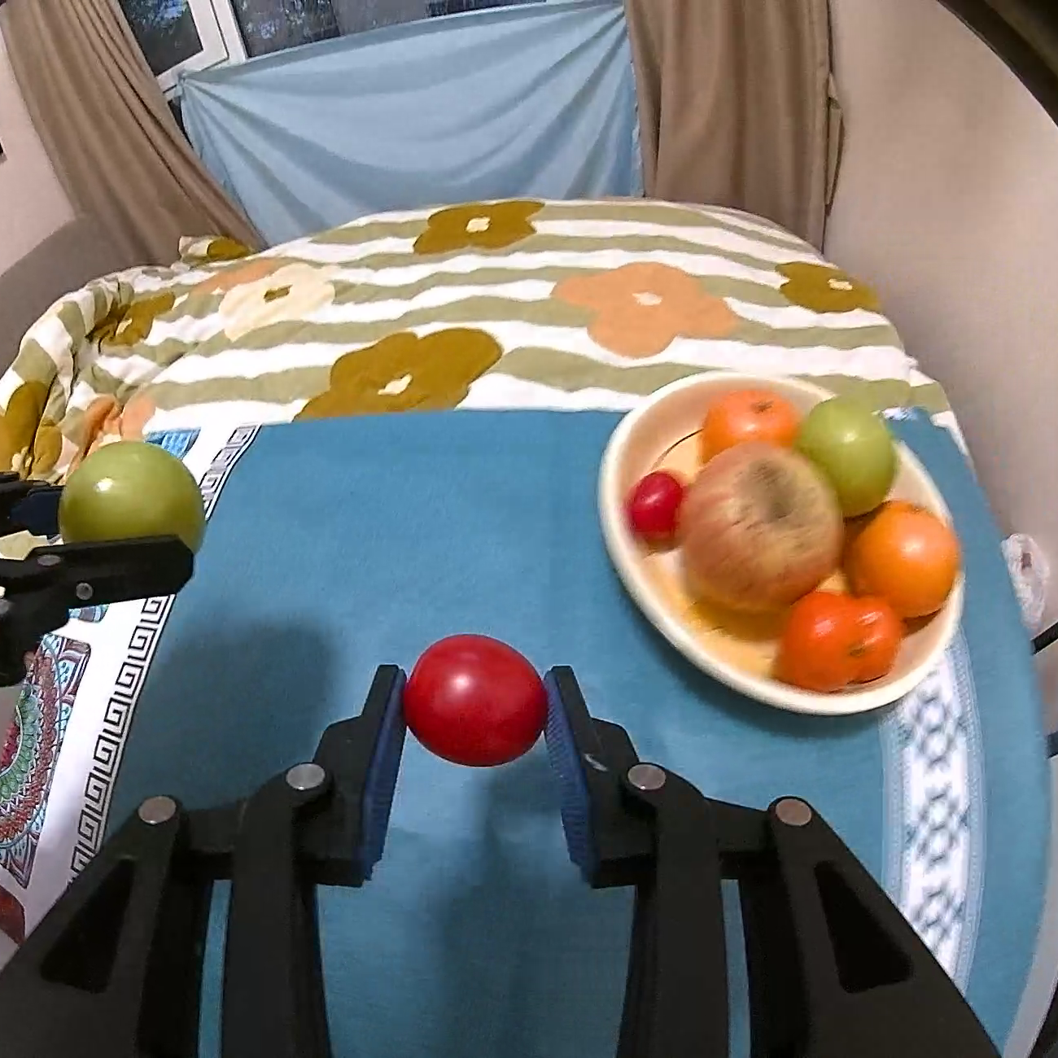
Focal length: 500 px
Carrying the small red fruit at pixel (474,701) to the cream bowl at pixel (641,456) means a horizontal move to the right in the frame.
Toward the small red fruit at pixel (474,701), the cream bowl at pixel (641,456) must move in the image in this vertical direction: down.
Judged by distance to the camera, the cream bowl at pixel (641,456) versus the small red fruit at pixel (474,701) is farther.
